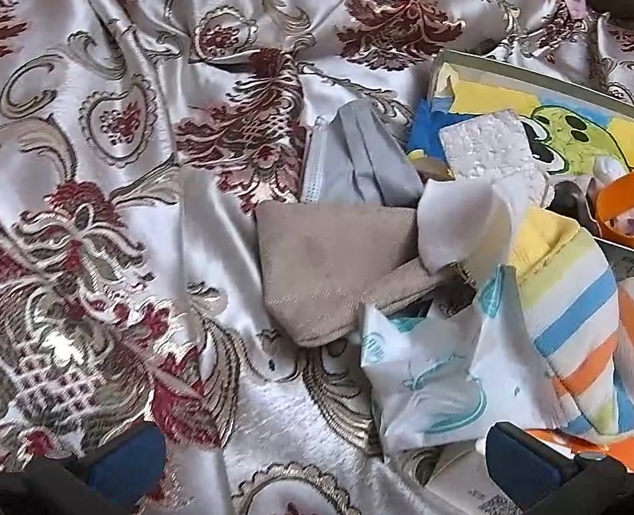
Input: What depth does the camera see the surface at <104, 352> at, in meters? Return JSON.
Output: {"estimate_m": 0.18}
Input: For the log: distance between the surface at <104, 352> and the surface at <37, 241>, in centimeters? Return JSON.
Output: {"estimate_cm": 8}
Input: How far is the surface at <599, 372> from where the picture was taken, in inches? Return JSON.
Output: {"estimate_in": 7}
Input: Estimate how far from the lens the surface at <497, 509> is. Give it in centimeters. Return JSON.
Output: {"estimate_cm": 19}
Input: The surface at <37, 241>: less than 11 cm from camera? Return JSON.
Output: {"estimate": false}
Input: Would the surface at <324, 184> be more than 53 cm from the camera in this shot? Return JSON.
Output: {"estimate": false}
